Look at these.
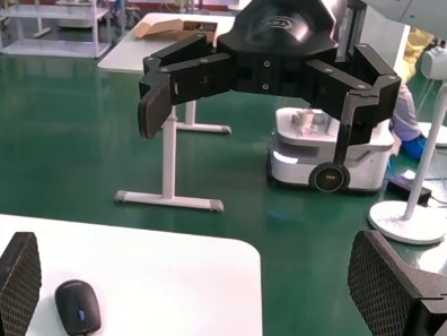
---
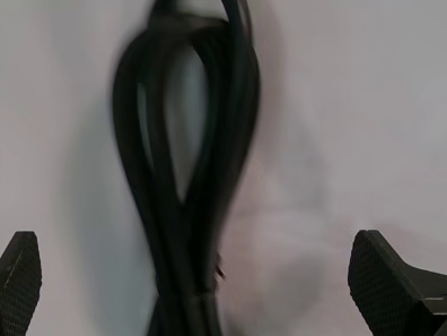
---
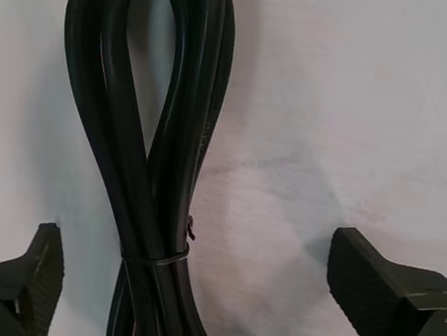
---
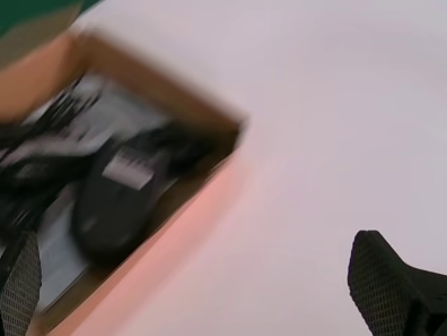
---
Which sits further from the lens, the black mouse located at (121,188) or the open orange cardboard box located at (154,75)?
open orange cardboard box

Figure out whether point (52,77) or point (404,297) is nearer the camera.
point (404,297)

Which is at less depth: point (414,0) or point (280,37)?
point (280,37)

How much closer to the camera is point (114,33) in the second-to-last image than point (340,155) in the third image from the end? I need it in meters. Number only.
0.03

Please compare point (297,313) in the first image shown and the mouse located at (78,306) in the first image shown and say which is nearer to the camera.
mouse located at (78,306) in the first image shown

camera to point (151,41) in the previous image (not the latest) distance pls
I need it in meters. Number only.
0.15

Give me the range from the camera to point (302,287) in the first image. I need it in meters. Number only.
1.94

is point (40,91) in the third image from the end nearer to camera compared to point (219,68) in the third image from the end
No.

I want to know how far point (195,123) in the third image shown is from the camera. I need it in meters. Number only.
0.13

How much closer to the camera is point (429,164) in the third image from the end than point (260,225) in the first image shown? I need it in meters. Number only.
2.16

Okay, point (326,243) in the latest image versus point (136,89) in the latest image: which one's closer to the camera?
point (326,243) in the latest image

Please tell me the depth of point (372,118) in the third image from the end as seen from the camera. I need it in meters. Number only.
0.16

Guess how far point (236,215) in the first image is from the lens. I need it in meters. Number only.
2.37

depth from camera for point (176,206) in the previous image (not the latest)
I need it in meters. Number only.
0.14

